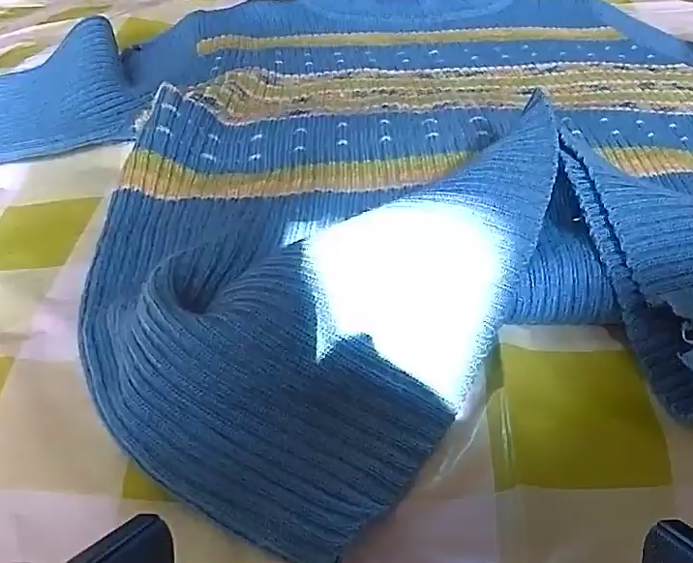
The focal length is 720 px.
**Question:** Quick check: how far is the small blue knitted sweater seen at (402, 147) from the point at (35, 239)? A rough figure will do.
**Answer:** It comes to 177 millimeters.

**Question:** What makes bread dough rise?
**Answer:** Yeast

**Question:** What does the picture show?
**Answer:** A blue ribbed sweater with yellowish stripes lies partly folded on a checked cloth.

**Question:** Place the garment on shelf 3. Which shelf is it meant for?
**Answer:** Shelf 3

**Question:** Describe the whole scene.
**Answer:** A blue ribbed knit sweater with yellow and multicolored stripes is spread over a green, white and beige checked cloth, with part of it folded over. A very bright patch of light falls on the fabric near the middle. Two dark gripper tips show at the bottom corners.

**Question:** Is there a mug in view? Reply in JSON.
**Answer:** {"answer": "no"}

